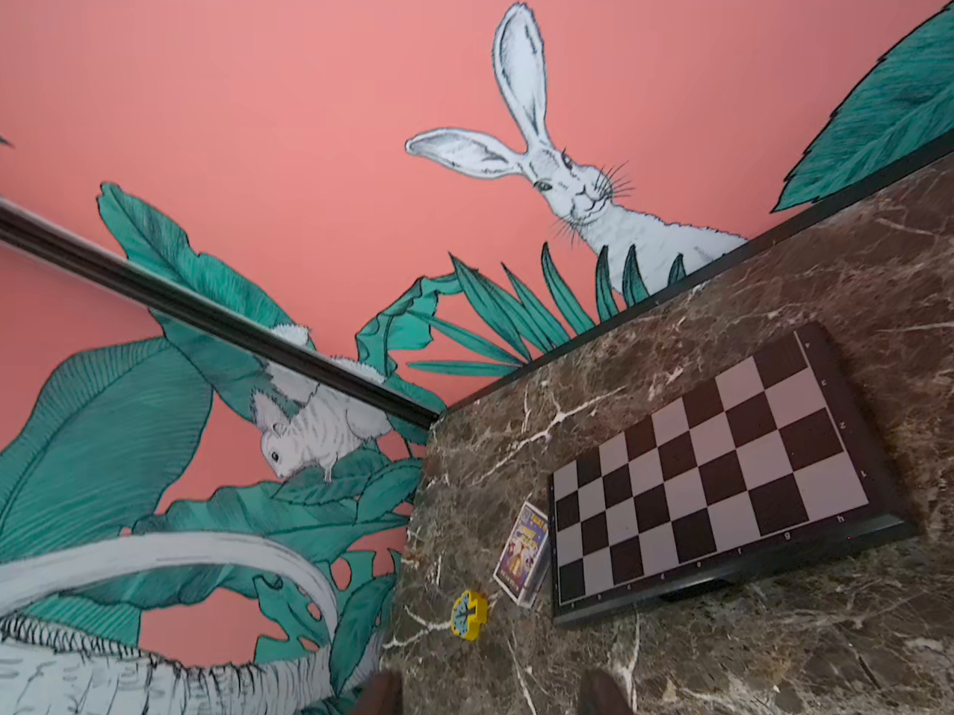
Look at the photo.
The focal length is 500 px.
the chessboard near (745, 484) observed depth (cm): 35.3
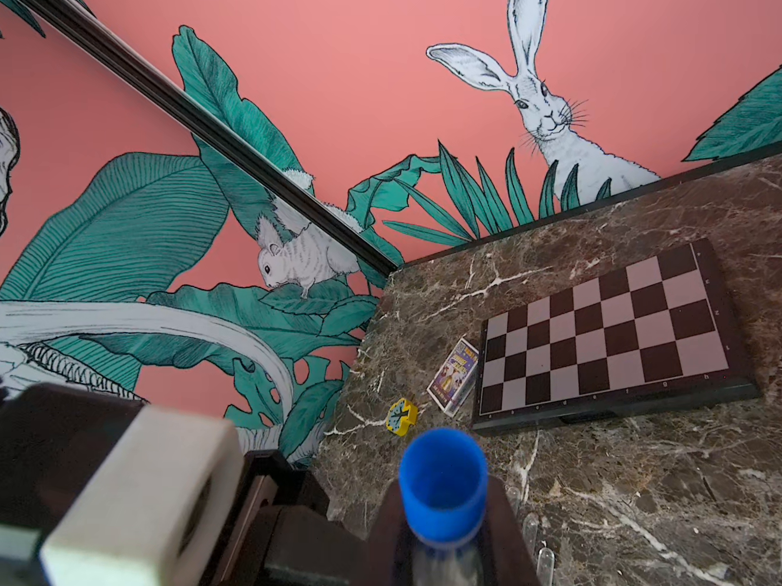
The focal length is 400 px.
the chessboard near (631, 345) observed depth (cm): 38.3
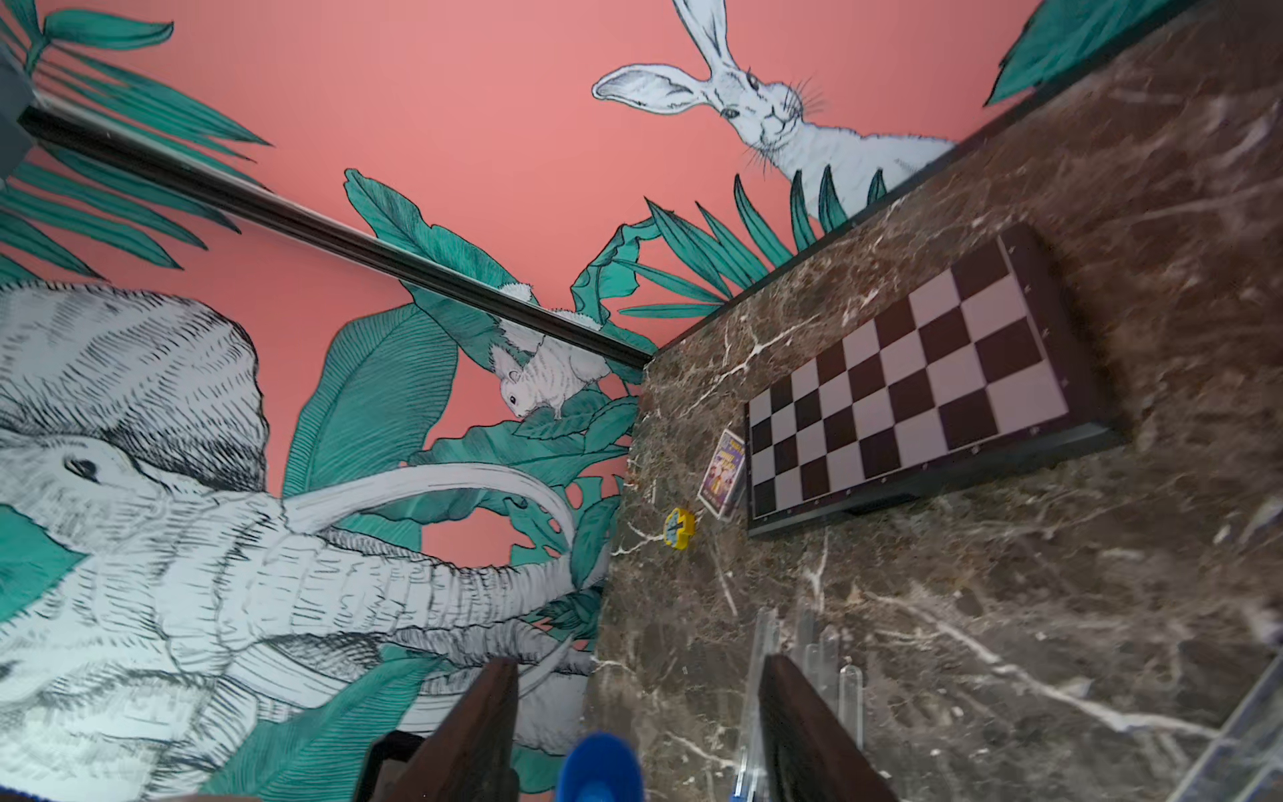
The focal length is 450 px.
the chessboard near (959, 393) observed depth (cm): 30.0
